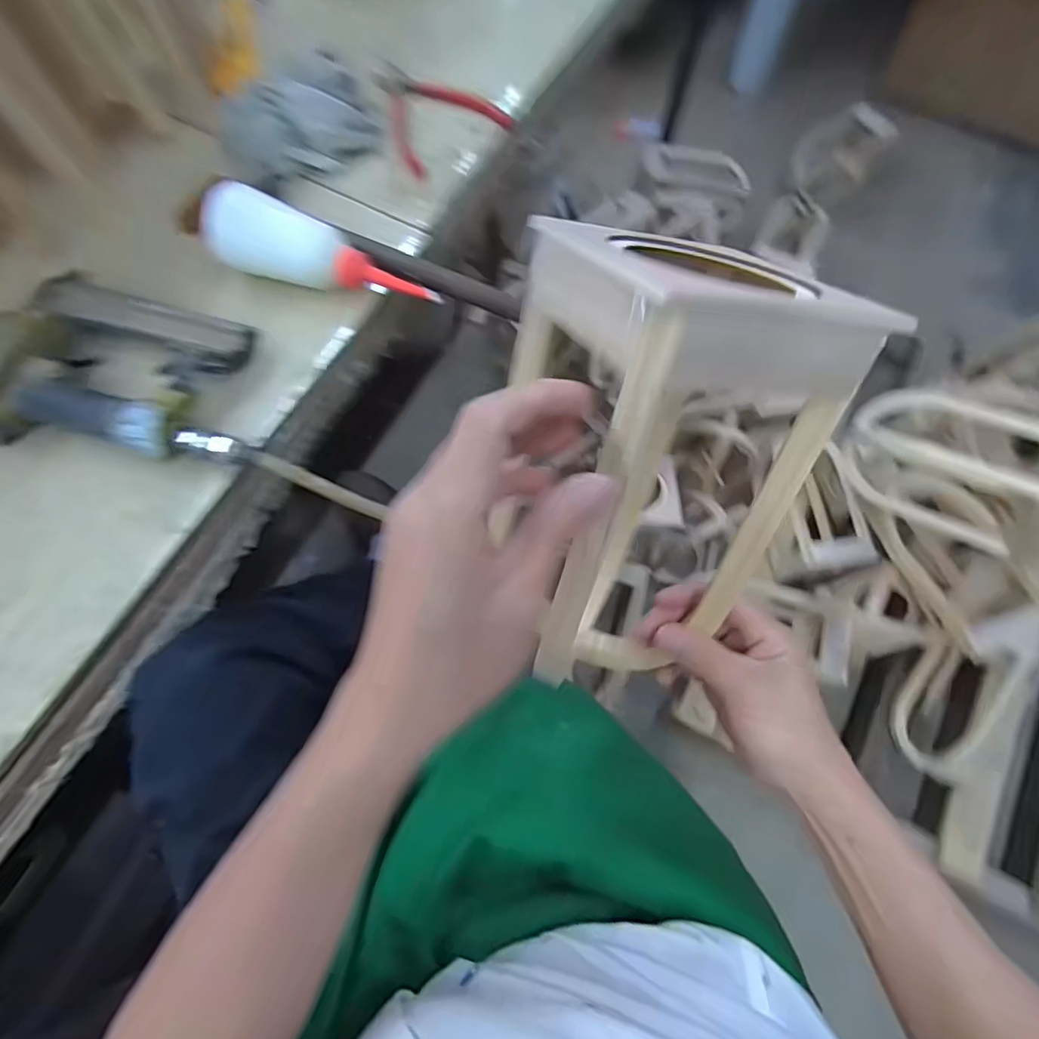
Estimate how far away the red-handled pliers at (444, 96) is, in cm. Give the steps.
Edges: (408, 172), (510, 114)
True size parallel to the image plane ≈ 11.8 cm
Size in pixels = sqrt((510 - 408)^2 + (172 - 114)^2) = 117 px
Focal length ≈ 540 px
Distance = focal length * true size / size in pixels = 540 * 11.8 / 117 = 54.5 cm
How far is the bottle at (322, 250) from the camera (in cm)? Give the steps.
Edges: (205, 190), (438, 301)
True size parallel to the image plane ≈ 21.5 cm
Size in pixels = sqrt((438 - 205)^2 + (301 - 190)^2) = 258 px
Distance = focal length * true size / size in pixels = 540 * 21.5 / 258 = 45.0 cm
